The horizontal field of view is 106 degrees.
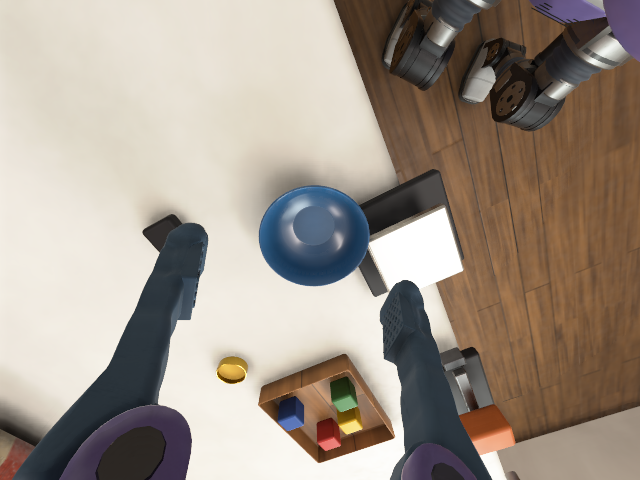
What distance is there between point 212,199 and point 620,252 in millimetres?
2049

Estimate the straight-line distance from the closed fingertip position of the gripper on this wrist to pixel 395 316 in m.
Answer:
0.053

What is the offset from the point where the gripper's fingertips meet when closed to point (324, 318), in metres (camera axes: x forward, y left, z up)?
(0.261, -0.017, -0.110)

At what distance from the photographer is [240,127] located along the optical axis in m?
0.273

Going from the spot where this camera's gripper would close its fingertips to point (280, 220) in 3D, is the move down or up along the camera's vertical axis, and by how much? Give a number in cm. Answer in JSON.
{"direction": "up", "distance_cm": 4.3}

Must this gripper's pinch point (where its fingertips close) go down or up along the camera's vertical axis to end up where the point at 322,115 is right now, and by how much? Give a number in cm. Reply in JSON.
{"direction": "up", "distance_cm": 16.0}

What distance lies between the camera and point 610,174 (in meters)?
1.126

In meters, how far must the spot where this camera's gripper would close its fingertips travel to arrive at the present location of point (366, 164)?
0.208

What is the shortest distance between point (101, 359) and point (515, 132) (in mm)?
1513

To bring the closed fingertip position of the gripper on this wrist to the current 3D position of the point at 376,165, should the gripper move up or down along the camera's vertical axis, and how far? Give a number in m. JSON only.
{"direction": "up", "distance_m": 0.112}

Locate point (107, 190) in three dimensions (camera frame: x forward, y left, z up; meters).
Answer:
(0.294, 0.260, 0.061)

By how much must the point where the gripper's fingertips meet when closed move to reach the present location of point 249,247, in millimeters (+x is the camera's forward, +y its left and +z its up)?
(201, 89, 9)

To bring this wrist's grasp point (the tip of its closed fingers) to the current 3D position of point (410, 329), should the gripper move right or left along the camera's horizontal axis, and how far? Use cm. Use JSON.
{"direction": "right", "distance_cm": 4.9}

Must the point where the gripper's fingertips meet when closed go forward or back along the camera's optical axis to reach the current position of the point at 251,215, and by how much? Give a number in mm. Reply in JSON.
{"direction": "forward", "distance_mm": 182}

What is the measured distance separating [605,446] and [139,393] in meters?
3.126

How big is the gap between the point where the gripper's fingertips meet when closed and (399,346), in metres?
0.060

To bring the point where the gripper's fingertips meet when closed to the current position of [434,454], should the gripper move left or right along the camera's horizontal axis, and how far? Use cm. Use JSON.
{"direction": "right", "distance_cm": 3.7}

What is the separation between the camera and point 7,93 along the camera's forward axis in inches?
9.81

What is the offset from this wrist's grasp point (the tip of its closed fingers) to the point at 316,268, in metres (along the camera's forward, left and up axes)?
(0.170, -0.005, -0.017)

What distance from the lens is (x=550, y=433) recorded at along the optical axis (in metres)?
1.947
